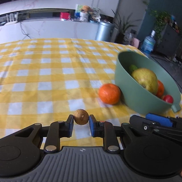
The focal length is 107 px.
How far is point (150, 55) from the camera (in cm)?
199.7
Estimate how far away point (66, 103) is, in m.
0.205
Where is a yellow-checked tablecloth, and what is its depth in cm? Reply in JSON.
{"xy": [32, 76], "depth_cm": 24.0}
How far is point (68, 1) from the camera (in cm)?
123.4
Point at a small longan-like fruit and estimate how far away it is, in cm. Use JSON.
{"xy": [81, 117], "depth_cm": 14.5}
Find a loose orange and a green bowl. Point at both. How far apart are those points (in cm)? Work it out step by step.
Loose orange: pixel (109, 94), depth ≈ 19.9 cm
Green bowl: pixel (136, 99), depth ≈ 18.1 cm
Gap in the image plane ≈ 5.1 cm
Depth gap = 19.9 - 18.1 = 1.8 cm
Distance = √(gap in the image plane² + depth gap²) = √(5.1² + 1.8²) = 5.4 cm
